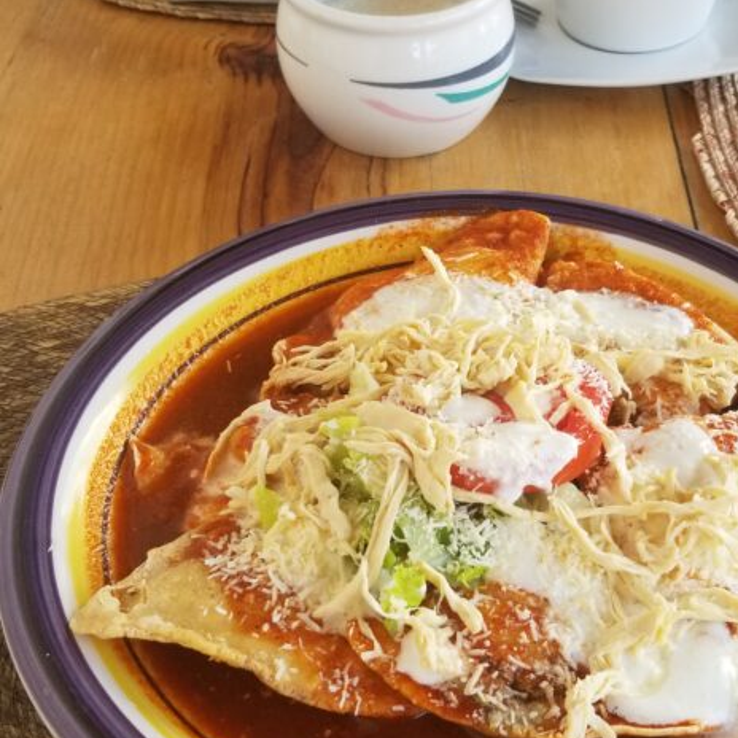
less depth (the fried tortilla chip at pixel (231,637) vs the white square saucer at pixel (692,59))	fried tortilla chip
